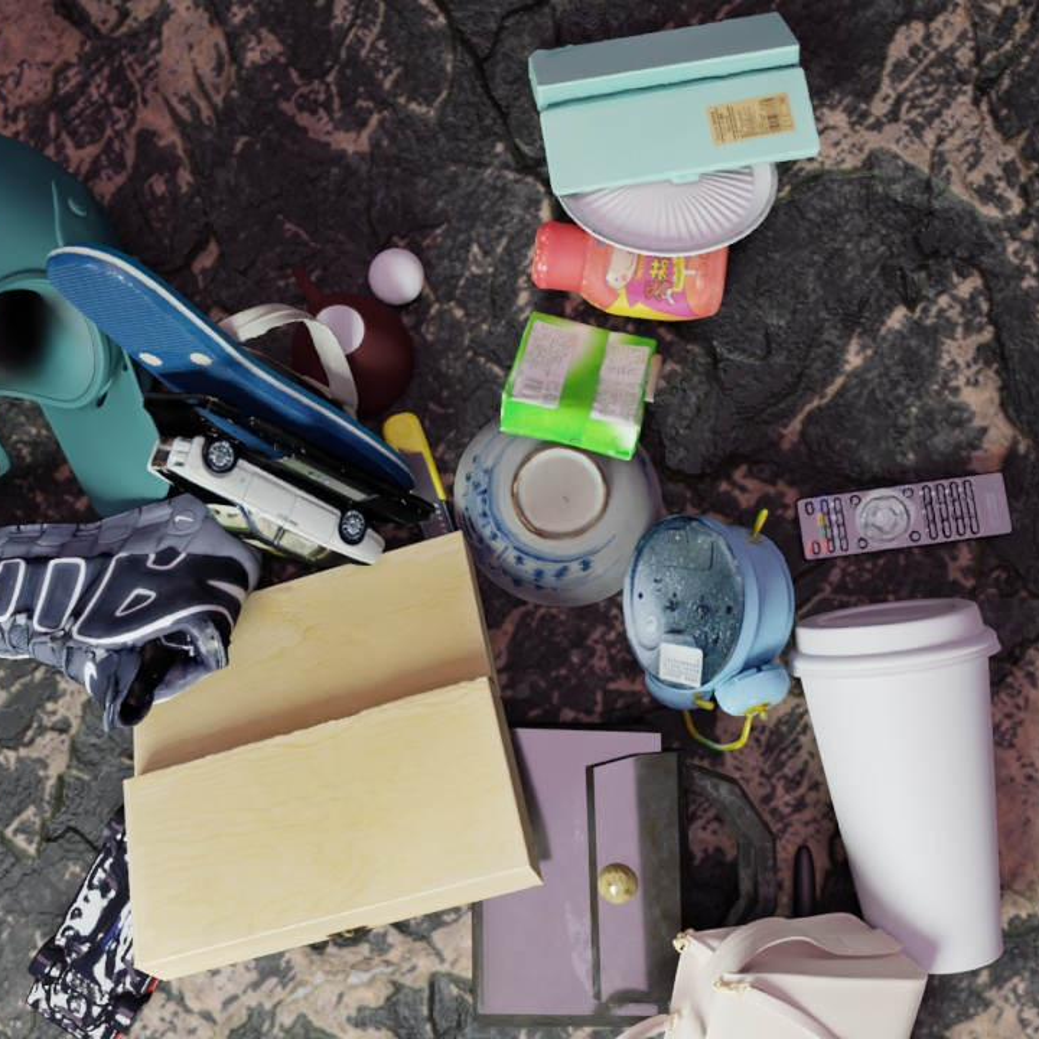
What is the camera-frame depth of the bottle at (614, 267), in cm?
93.6
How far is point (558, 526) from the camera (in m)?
0.890
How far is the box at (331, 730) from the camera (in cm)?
85.7
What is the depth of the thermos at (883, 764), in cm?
85.7
